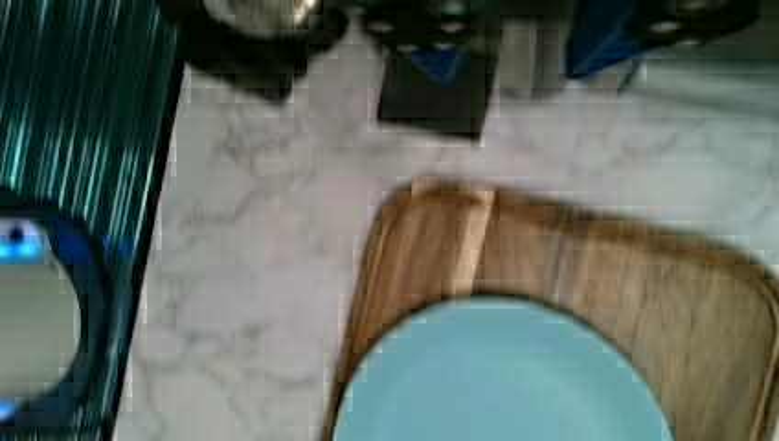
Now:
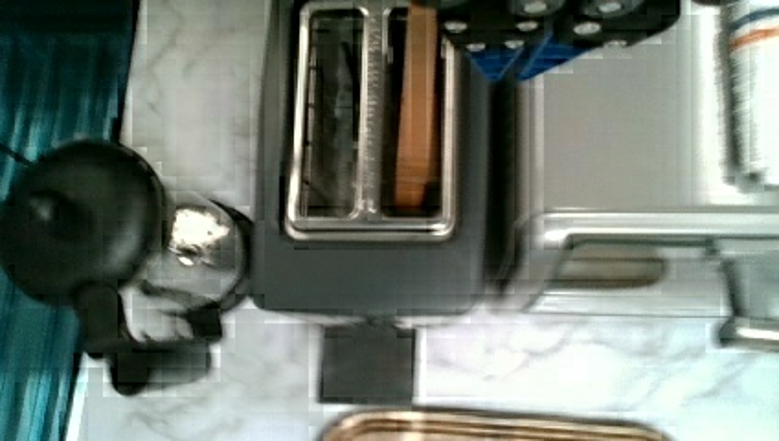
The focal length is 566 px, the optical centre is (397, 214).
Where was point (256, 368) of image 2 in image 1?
[336, 121]
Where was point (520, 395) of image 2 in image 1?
[603, 191]
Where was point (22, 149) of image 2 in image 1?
out of view
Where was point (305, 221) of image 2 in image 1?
out of view
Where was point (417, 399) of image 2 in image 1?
[491, 177]
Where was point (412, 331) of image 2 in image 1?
[488, 63]
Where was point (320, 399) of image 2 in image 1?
[378, 119]
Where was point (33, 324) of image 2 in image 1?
[142, 51]
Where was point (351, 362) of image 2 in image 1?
[417, 85]
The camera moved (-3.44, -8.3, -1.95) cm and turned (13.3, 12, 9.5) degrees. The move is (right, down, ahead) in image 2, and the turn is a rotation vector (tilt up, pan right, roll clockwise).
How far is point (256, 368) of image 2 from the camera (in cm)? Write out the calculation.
In image 1: (336, 121)
Lens distortion: small
Corrected for the turn = (336, 121) rotated by (-13.3, -12, -9.5) degrees = (208, 274)
Shift in y = 274 − 368 = -94 px
Pixels from centre = 274 − 214 = 60 px
Depth = (focal length × move down − pixels from centre × move ahead) ÷ shift = (566 × (-8.3) − 60 × (-1.95)) ÷ (-94) = (-4697.8 − (-117)) ÷ (-94) = -4580.8 ÷ (-94) = 48.7 cm
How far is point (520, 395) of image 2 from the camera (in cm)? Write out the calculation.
In image 1: (603, 191)
Lens distortion: small
Corrected for the turn = (603, 191) rotated by (-13.3, -12, -9.5) degrees = (483, 298)
Shift in y = 298 − 395 = -97 px
Pixels from centre = 298 − 214 = 84 px
Depth = (focal length × move down − pixels from centre × move ahead) ÷ shift = (566 × (-8.3) − 84 × (-1.95)) ÷ (-97) = (-4697.8 − (-163.8)) ÷ (-97) = -4534 ÷ (-97) = 46.7 cm
